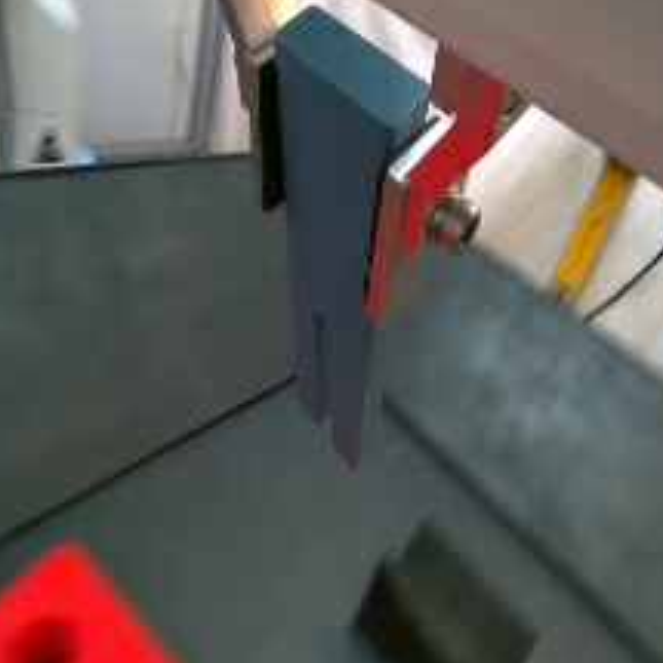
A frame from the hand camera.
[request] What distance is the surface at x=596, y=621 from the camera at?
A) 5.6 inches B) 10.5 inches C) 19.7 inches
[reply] C) 19.7 inches
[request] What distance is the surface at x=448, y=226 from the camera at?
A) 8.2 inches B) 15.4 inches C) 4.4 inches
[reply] C) 4.4 inches
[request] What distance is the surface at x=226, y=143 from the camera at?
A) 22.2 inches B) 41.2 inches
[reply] B) 41.2 inches
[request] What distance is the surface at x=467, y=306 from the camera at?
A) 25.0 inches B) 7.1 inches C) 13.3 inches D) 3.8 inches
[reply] A) 25.0 inches
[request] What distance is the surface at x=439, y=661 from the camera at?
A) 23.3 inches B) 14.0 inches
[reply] B) 14.0 inches
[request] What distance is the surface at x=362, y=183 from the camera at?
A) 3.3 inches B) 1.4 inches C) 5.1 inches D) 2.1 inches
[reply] C) 5.1 inches
